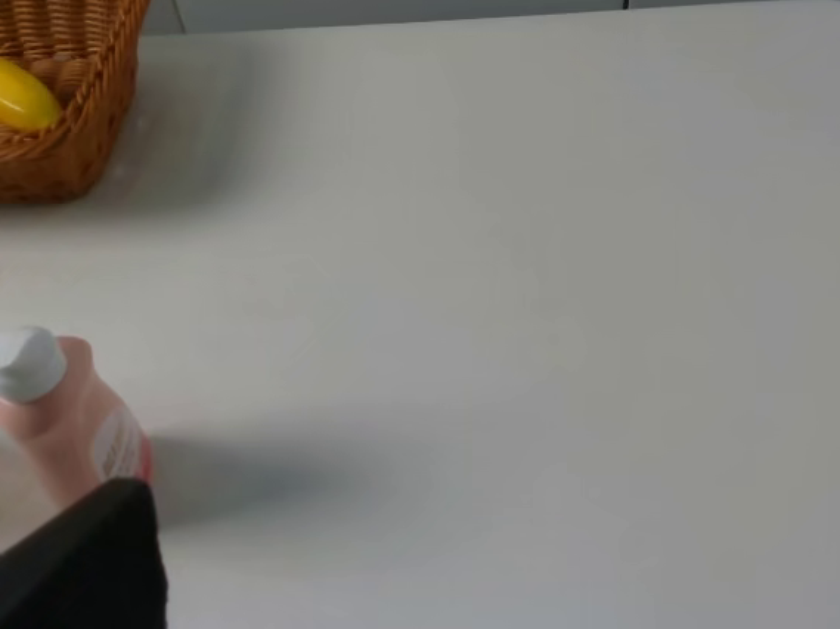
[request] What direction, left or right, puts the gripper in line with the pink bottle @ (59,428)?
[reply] left
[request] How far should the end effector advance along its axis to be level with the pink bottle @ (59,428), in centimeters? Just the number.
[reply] 20.3
